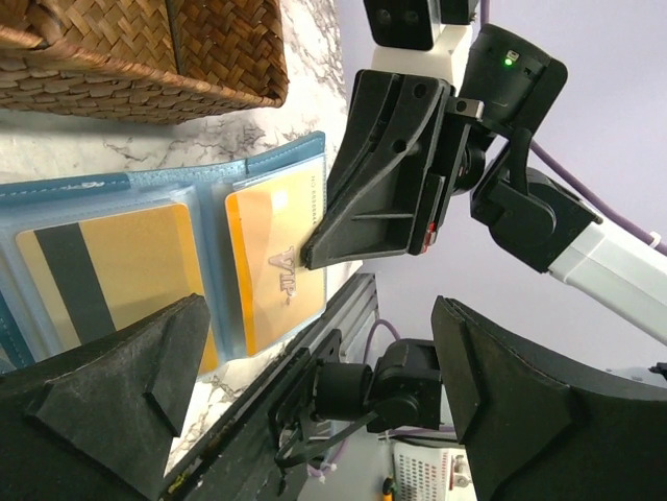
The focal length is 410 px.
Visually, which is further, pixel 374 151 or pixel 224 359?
pixel 374 151

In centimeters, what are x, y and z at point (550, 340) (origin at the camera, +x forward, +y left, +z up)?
(65.9, -34.7, -13.8)

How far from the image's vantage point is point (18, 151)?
0.172 m

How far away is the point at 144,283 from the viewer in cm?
15.0

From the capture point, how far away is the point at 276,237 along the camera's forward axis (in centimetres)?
18.2

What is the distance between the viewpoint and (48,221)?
0.405 ft

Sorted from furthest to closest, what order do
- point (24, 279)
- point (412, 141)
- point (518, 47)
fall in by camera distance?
point (518, 47)
point (412, 141)
point (24, 279)

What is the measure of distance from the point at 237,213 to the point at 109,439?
0.093 metres

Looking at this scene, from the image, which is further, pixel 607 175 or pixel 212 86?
pixel 607 175

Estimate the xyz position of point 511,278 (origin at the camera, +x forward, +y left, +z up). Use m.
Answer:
(0.656, -0.281, -0.036)

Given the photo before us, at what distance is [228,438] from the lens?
0.317 m

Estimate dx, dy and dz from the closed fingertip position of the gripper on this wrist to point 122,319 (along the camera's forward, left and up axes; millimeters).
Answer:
(0, 72, -5)

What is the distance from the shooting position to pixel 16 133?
0.562 ft

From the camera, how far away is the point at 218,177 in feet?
0.513

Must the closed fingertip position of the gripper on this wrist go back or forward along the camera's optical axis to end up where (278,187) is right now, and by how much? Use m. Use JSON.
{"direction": "forward", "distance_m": 0.024}

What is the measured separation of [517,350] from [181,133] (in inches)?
9.89

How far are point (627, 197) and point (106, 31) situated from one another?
0.649 metres

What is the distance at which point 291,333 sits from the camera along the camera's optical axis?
0.706ft

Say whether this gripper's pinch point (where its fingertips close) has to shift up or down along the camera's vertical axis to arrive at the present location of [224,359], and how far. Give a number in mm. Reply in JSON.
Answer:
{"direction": "down", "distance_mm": 30}

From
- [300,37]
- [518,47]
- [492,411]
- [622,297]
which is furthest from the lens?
[300,37]

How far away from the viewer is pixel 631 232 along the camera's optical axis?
328 mm

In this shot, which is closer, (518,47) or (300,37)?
(518,47)

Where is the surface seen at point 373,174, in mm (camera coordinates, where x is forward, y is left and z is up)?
(214, -19, 42)

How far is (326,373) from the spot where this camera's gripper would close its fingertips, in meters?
0.314

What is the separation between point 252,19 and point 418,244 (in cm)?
16.6

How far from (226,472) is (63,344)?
218 millimetres

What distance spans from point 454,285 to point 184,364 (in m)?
0.613
